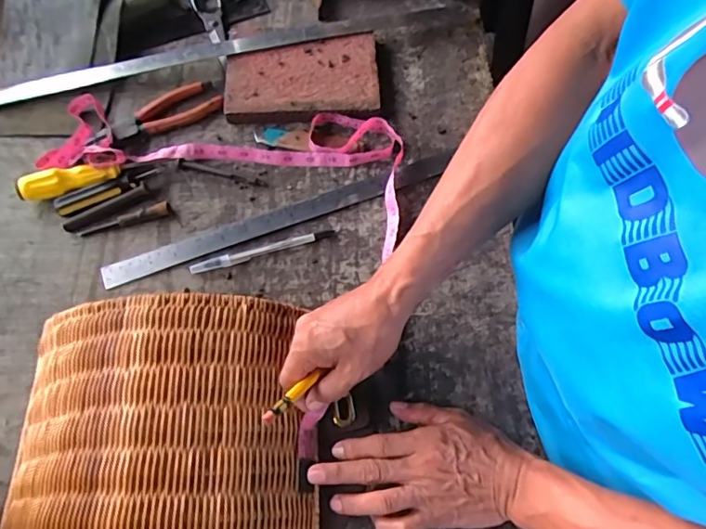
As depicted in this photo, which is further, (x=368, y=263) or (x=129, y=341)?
(x=368, y=263)

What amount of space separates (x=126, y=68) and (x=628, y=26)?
0.57 m

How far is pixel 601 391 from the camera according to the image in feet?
1.00

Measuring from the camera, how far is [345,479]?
0.43 metres

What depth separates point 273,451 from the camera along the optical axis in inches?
16.95

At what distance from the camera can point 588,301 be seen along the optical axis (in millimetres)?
299

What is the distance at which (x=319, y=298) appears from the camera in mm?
535

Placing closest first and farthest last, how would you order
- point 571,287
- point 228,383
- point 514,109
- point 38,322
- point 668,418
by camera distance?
point 668,418
point 571,287
point 514,109
point 228,383
point 38,322

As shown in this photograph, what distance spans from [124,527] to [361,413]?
0.21 metres

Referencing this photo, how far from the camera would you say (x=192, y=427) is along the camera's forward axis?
41.1cm

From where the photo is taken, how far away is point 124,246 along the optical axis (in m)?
0.56

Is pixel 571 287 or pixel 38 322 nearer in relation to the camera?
pixel 571 287

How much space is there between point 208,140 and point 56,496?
1.303 ft

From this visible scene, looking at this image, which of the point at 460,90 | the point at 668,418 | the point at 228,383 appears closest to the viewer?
the point at 668,418

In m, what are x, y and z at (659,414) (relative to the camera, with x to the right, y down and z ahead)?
(0.153, 0.075, 0.262)

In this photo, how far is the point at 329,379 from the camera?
0.43 meters

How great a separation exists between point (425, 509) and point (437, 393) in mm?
106

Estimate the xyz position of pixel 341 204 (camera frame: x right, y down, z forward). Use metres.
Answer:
(-0.013, -0.066, 0.580)

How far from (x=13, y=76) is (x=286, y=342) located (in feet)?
1.67

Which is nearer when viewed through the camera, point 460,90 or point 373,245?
point 373,245

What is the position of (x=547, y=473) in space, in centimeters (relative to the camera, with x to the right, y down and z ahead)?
(14.8, 16.0, 40.0)

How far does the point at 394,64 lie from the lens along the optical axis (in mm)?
677

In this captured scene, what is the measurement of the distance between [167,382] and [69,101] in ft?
1.32
